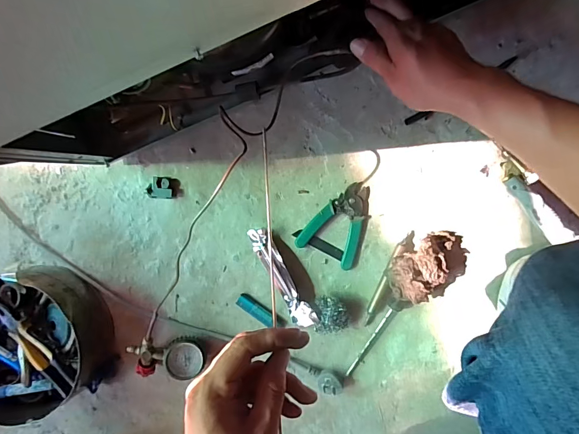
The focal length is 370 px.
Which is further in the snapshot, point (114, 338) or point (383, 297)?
point (114, 338)

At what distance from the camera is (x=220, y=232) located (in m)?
0.606

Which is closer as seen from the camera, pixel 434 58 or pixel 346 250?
pixel 434 58

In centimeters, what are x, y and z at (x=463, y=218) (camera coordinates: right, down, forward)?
(26.4, 0.2, 56.1)

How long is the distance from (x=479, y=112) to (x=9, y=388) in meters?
0.789

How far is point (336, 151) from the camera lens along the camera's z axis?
574 mm

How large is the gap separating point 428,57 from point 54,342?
66.7 centimetres

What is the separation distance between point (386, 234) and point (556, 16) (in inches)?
15.08

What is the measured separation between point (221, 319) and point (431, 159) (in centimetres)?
42.4

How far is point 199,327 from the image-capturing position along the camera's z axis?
2.073 feet

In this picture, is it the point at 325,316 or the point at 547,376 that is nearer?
the point at 547,376

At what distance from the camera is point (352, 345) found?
1.965ft

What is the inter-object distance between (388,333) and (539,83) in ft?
1.430

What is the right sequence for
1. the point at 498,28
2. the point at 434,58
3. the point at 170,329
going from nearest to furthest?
the point at 434,58
the point at 498,28
the point at 170,329

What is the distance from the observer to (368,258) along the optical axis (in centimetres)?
58.7

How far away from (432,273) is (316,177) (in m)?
0.222

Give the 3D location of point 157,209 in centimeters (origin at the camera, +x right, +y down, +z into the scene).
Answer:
(-22.1, -1.2, 61.8)

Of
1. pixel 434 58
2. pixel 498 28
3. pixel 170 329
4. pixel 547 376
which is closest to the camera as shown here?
pixel 547 376

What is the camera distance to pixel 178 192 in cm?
60.7

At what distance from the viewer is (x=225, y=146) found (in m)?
0.602

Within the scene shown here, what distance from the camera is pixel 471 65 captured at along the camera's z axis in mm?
356

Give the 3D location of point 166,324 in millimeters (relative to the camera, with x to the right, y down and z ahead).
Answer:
(-211, 184, 632)

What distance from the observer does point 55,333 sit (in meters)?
0.599
